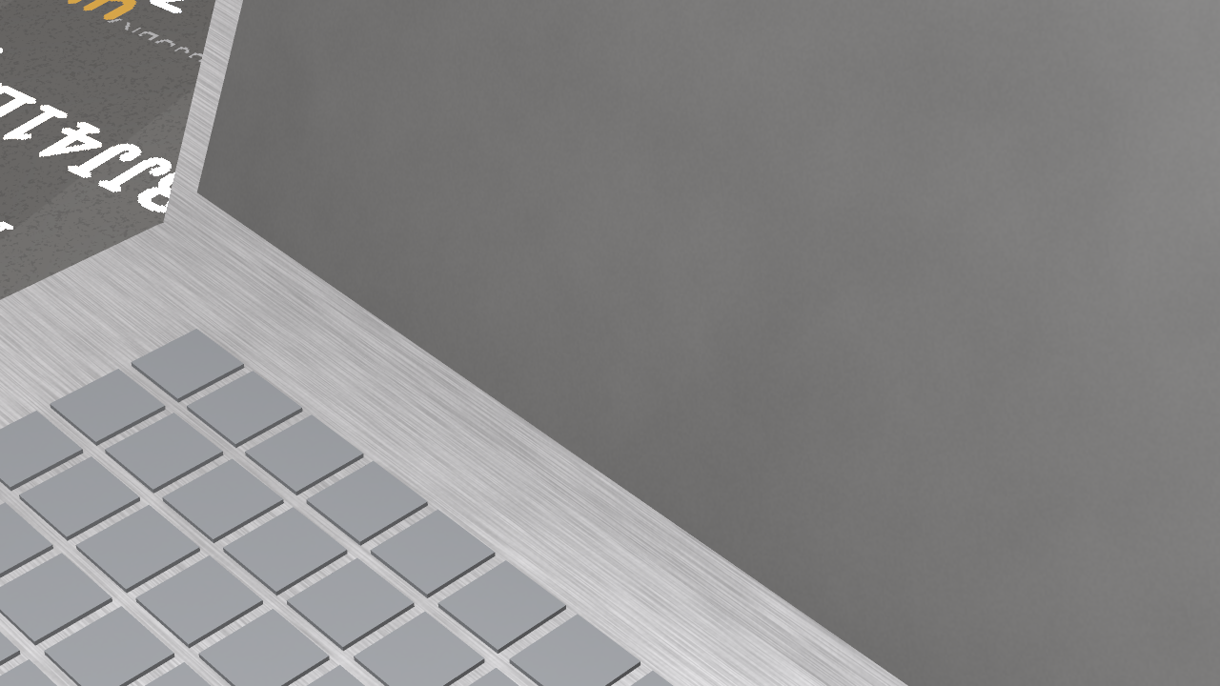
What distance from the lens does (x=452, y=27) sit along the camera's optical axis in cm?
45.4

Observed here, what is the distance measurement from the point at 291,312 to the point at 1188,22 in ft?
0.688

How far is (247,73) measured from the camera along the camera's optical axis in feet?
1.626

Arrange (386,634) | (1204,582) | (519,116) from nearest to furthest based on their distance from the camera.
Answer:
(1204,582) < (386,634) < (519,116)

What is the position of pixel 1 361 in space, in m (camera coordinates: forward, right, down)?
(0.478, -0.122, 0.004)

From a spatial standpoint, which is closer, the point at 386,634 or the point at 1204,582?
the point at 1204,582

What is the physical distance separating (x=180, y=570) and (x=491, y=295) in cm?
7.8

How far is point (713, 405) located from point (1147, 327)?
0.285ft

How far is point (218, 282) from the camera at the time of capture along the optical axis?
1.637 ft

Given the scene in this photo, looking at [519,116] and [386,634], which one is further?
[519,116]

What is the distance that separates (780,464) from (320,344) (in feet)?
0.381

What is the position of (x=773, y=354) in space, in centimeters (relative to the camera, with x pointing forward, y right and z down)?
(40.8, 2.8, 0.2)

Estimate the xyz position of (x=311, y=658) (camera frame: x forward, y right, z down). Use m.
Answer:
(0.411, -0.051, 0.054)

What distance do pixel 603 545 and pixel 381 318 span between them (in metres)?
0.072

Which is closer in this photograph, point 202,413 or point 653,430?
point 653,430

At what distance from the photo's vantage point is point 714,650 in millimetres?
413

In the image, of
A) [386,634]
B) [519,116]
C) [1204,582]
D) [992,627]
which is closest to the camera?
[1204,582]

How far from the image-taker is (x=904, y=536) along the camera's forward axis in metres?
0.393

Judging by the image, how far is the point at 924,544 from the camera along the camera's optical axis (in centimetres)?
39.0

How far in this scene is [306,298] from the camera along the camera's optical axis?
1.606ft

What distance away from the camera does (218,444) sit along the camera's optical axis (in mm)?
458

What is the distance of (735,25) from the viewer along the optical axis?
0.408 m
